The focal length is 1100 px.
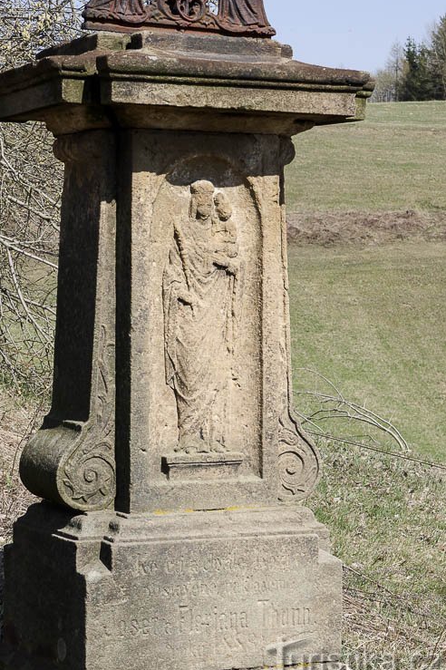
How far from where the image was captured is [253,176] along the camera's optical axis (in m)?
4.49

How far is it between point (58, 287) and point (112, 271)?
1.55ft

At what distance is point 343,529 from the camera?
7664 millimetres

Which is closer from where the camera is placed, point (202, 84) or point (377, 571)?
point (202, 84)

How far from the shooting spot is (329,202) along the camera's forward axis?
143 ft

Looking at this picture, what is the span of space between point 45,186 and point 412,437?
958 centimetres

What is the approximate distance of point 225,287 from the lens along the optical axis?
4.46 metres

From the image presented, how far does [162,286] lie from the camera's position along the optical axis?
433 cm

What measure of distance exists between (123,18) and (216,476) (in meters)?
1.86

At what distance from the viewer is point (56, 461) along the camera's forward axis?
4272 millimetres

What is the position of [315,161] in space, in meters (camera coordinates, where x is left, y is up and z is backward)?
(-4.36, 8.12, -51.85)

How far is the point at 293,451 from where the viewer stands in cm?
463

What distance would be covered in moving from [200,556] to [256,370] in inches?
31.2

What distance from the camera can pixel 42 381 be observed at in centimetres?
1041

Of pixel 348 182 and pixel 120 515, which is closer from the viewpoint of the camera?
pixel 120 515

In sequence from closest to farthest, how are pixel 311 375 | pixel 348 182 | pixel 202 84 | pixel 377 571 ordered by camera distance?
pixel 202 84
pixel 377 571
pixel 311 375
pixel 348 182

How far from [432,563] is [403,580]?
2.04 ft

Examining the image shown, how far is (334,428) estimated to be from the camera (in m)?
16.9

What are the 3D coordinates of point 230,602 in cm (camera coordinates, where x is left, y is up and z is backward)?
(-3, -105, -432)

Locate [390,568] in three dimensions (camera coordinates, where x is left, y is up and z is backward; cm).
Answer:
(-107, -149, -701)

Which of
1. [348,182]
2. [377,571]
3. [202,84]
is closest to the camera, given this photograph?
[202,84]

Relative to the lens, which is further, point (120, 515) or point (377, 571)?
point (377, 571)

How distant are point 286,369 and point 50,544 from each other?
1.19 m
